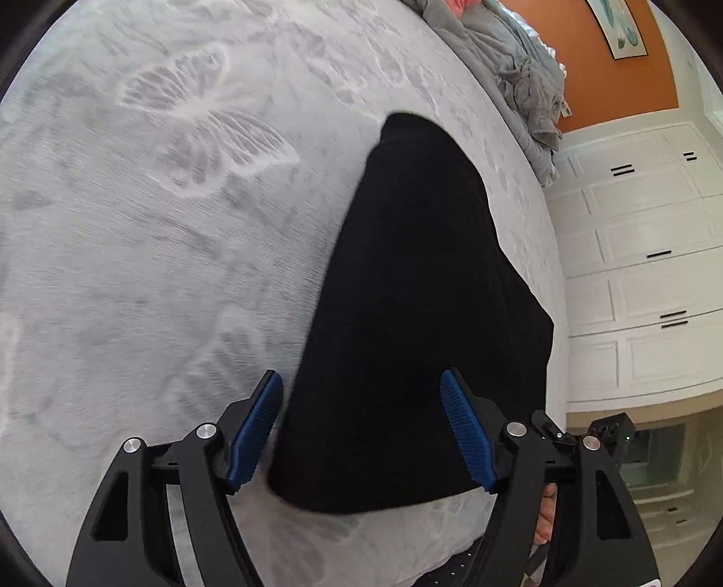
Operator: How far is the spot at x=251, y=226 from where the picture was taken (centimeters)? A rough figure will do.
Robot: I'd say 12 cm.
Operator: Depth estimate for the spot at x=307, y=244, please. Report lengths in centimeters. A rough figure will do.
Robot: 15 cm.
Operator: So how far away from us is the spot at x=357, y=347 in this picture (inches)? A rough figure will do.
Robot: Maybe 5 in.
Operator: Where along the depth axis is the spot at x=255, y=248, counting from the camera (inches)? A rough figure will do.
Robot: The camera is 5 in from the spot at x=255, y=248.
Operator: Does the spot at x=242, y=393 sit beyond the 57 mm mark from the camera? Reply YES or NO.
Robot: YES
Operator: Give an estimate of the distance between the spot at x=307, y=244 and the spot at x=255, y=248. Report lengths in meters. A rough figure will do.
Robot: About 0.03 m, straight-line.
